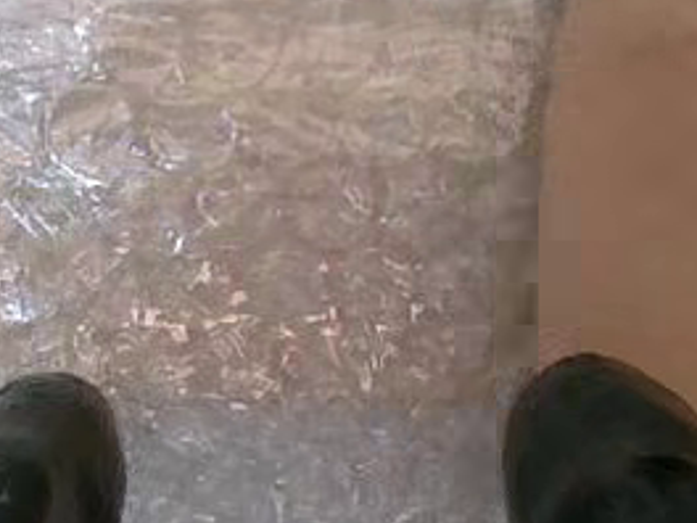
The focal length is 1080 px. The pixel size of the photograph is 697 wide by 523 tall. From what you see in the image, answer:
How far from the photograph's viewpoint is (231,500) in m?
0.156

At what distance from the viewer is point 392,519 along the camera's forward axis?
0.161m

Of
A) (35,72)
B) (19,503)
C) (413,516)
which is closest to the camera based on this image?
(19,503)

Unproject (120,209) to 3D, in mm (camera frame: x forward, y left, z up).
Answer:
(139, 30, 7)

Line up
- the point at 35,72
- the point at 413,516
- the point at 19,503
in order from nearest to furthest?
the point at 19,503 < the point at 35,72 < the point at 413,516

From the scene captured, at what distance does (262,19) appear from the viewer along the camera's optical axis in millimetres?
137

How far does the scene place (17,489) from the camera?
7.3 centimetres

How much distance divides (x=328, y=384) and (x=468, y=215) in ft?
0.101

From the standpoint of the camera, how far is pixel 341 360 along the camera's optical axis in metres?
0.151

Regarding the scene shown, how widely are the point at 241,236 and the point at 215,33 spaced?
26mm

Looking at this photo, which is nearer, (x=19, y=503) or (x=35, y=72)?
(x=19, y=503)

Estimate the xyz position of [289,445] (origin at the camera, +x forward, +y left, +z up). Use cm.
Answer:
(15.5, 0.9, -2.7)

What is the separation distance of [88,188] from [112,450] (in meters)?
0.040

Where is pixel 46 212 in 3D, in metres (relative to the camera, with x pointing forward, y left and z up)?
(0.138, 0.040, 0.006)

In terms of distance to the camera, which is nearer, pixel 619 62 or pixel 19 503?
pixel 19 503

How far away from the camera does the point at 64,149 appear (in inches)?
5.38

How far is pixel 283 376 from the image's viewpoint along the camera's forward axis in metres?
0.151

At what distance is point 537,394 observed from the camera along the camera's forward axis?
108 millimetres

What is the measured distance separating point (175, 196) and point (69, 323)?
2.3 cm

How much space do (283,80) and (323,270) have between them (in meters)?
0.026

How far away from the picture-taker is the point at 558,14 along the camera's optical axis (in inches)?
5.55
